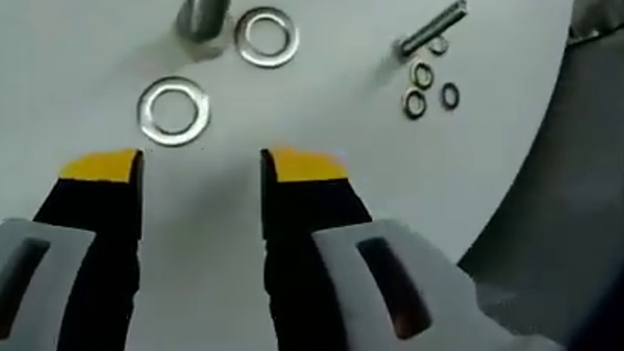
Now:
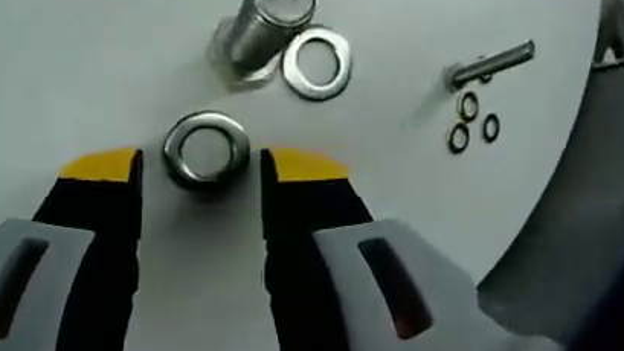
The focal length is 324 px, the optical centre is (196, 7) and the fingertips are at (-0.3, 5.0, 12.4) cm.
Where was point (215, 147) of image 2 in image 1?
[180, 108]
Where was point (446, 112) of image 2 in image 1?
[398, 80]
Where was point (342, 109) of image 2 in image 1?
[294, 76]
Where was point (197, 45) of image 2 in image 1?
[164, 24]
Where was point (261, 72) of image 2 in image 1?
[216, 41]
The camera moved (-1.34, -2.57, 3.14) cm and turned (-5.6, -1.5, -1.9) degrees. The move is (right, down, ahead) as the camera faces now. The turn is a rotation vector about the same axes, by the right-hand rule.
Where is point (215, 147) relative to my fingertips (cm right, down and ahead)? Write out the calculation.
In image 1: (180, 108)
Lens distortion: too large to triangulate
Depth by eye: about 13.0 cm
Right of the camera: about 0.8 cm
Down from the camera: about 6.0 cm
Offset = (right, down, depth) - fingertips = (0.8, 6.0, 13.0) - (-0.3, 5.0, 12.4) = (1.1, 1.0, 0.6) cm
Is that point where the fingertips would close? maybe
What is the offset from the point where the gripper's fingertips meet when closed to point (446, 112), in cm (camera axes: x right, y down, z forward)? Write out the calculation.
In image 1: (398, 80)
Lens distortion: too large to triangulate
Depth by eye: about 13.4 cm
Right of the camera: about 14.0 cm
Down from the camera: about 5.9 cm
Offset = (right, down, depth) - fingertips = (14.0, 5.9, 13.4) - (-0.3, 5.0, 12.4) = (14.3, 0.9, 1.0) cm
Is that point where the fingertips would close? no
